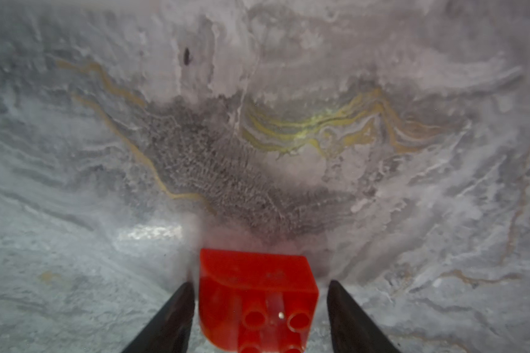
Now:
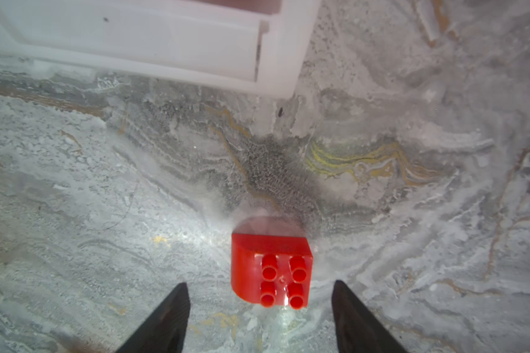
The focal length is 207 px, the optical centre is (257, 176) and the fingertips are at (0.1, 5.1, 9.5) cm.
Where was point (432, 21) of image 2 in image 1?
out of view
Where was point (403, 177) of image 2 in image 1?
[391, 141]
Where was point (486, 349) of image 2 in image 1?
[501, 341]
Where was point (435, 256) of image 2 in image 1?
[439, 245]
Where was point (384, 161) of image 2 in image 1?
[361, 120]
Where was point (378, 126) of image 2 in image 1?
[349, 64]
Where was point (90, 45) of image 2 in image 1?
out of view
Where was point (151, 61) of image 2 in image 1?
out of view
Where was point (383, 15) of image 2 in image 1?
out of view
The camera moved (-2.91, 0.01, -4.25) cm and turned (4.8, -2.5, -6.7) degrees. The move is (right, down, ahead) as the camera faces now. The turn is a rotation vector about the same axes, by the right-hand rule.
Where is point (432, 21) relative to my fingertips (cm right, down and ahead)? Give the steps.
In image 1: out of view, so can't triangulate
Depth by eye ≈ 10.3 cm
Right of the camera ≈ 8.8 cm
Down from the camera ≈ -7.2 cm
Offset = (right, down, depth) - fingertips = (8.8, -7.2, 10.3) - (0.1, 5.1, 9.5) = (8.7, -12.3, 0.8) cm
If I closed now, would that point be between the fingertips? no
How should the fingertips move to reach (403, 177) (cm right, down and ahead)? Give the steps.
In image 1: (391, 141)
Lens distortion: small
Corrected for the turn = (391, 141) rotated by (-4.8, 2.5, 6.7) degrees = (405, 174)
Disparity in y = 174 - 177 = -3 px, too small to triangulate
Depth by eye ≈ 12.1 cm
Right of the camera = (x - centre x) × depth / focal length = (403 - 257) × 12.1 / 207 = 8.5 cm
Down from the camera = (y - centre y) × depth / focal length = (177 - 176) × 12.1 / 207 = 0.1 cm
Offset = (right, down, depth) - fingertips = (8.5, 0.1, 12.1) - (0.1, 5.1, 9.5) = (8.4, -5.0, 2.6) cm
If I closed now, would that point be between the fingertips? no
